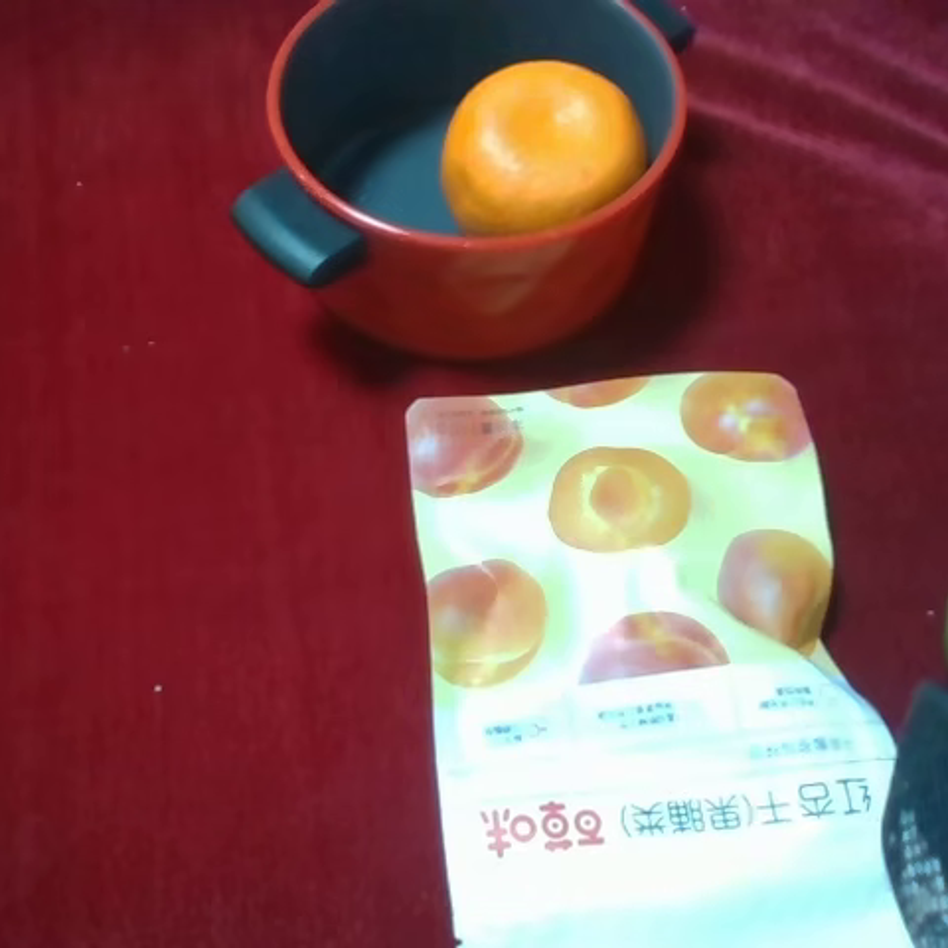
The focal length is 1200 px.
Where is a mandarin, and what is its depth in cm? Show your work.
Pixel: (542, 145)
Edge pixels: (440, 170), (638, 120)
Apparent span = √((638 - 440)² + (170 - 120)²) = 204 px
Real span ≈ 7.1 cm
Distance from the camera = focal length · real span / apparent span = 1200 · 7.1 / 204 = 41.8 cm
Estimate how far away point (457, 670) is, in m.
0.38
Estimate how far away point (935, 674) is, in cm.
37.7
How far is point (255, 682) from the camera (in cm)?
38.2
